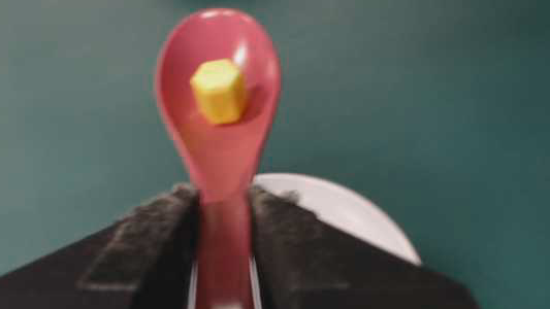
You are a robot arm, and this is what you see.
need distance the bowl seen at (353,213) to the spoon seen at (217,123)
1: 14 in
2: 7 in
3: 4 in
2

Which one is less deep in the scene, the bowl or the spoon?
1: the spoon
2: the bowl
1

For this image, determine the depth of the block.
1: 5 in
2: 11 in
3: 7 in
3

